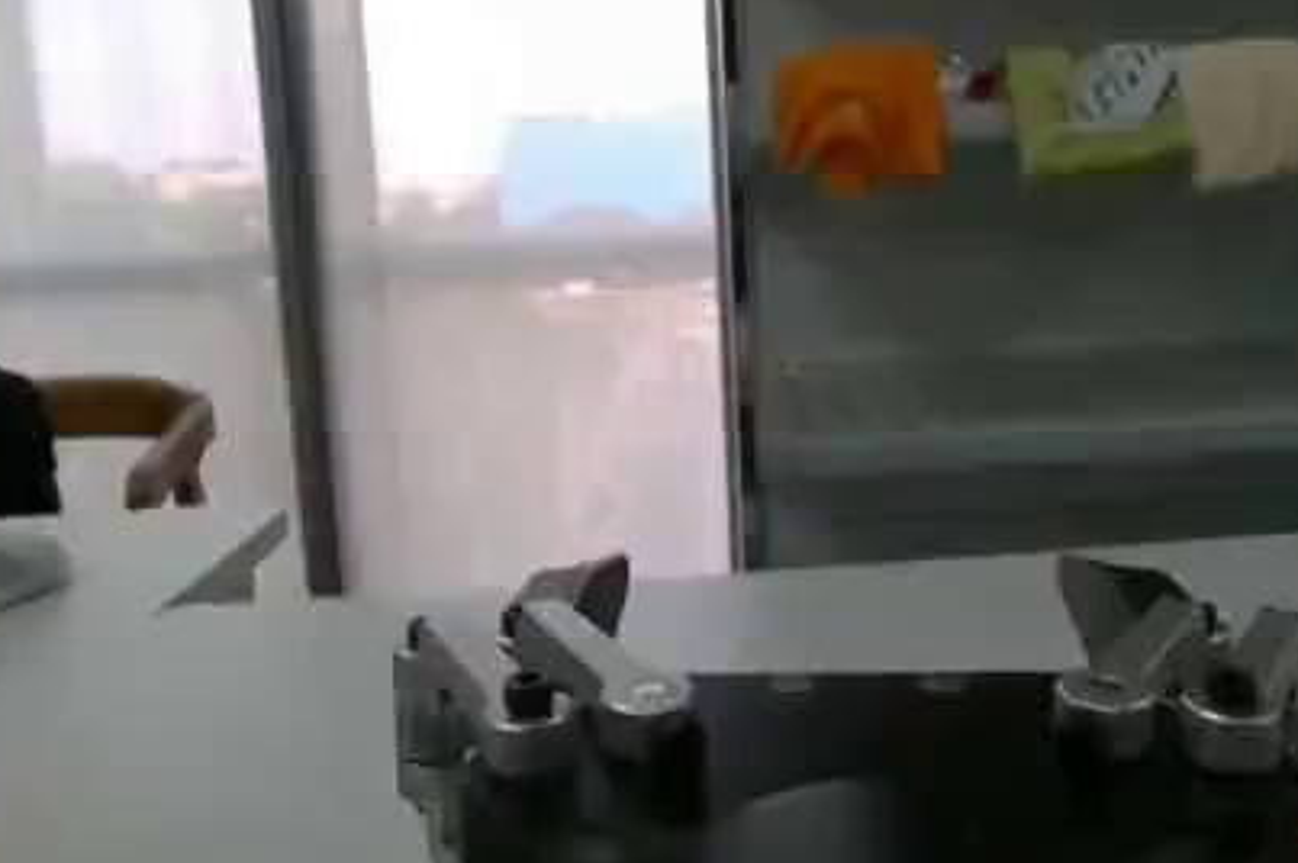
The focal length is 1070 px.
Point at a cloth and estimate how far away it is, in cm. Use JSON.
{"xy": [1264, 85], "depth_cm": 116.8}
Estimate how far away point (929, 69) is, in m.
1.146
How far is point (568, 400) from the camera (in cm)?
175.6
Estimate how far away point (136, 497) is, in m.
1.208
